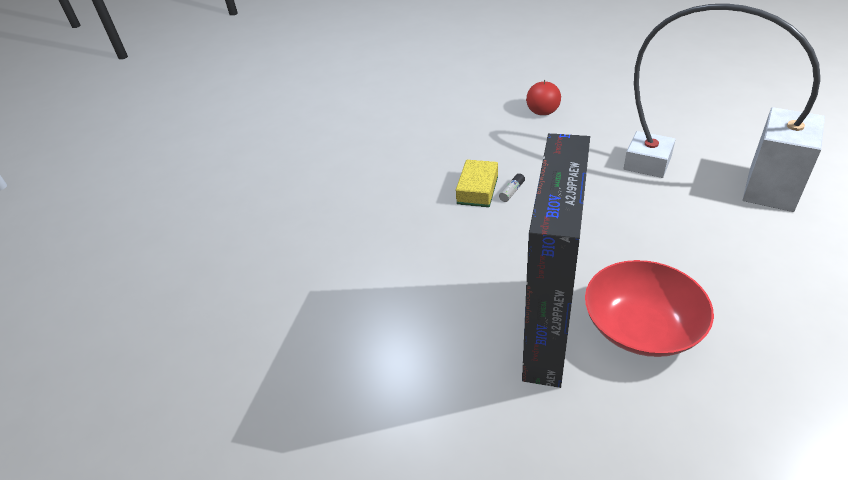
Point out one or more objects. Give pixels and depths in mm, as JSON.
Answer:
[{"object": "bowl", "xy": [649, 308], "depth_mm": 926}, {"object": "sponge", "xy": [477, 183], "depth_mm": 1138}]

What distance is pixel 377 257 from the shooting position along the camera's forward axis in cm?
106.6

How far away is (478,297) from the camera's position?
977 millimetres

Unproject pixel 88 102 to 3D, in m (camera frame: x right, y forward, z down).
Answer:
(-0.890, 1.594, -0.365)

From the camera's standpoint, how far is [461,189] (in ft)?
3.704

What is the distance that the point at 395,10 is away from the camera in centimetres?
187.4

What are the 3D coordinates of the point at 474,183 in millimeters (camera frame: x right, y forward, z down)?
(96, 1139, -107)

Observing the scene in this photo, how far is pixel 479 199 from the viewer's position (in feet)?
3.713

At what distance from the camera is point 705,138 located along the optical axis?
4.083ft

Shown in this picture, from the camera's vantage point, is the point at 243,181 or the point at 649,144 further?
the point at 243,181

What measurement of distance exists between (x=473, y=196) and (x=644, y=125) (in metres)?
0.358

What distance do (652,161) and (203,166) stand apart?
3.081ft

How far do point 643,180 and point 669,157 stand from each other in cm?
6.7

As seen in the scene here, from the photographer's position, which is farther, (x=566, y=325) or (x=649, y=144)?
(x=649, y=144)

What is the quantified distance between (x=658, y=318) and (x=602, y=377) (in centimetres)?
14.2

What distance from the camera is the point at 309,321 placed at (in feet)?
3.183

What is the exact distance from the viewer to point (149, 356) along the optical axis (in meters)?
0.945

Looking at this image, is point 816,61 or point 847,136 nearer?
point 816,61
